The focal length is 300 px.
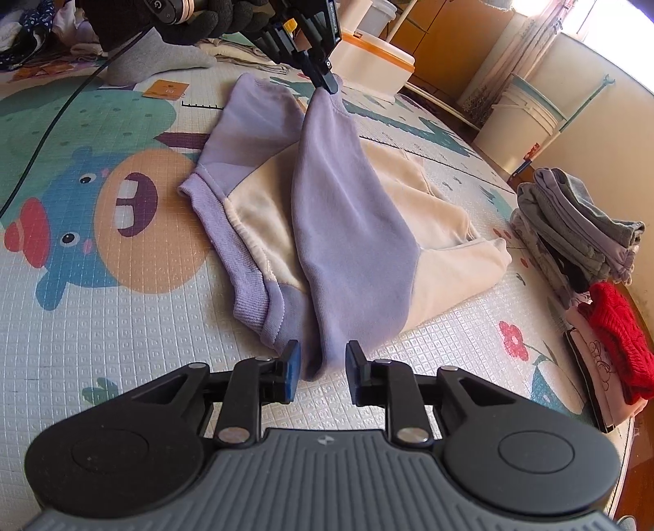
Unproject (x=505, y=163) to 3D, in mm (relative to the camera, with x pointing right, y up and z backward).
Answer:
(895, 548, -1231)

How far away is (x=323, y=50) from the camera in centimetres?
24.5

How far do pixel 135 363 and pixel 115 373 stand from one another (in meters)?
0.01

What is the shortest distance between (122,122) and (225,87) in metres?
0.23

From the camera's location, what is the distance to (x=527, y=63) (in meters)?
1.11

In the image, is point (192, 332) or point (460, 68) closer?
point (192, 332)

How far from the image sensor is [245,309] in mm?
183

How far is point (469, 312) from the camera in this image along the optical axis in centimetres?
30.2

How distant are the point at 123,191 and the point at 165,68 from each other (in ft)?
1.12

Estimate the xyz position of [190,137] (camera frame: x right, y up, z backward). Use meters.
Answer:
(-0.150, 0.156, -0.296)

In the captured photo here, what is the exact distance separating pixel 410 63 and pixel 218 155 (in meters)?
0.88

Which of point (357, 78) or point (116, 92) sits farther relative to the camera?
point (357, 78)

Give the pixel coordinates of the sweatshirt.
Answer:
(409, 213)

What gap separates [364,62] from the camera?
0.74 metres

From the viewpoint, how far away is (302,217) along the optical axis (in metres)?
0.22

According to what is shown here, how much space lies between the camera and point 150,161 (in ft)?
0.81

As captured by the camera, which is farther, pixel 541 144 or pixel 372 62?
pixel 541 144

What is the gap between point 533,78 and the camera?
1185 mm
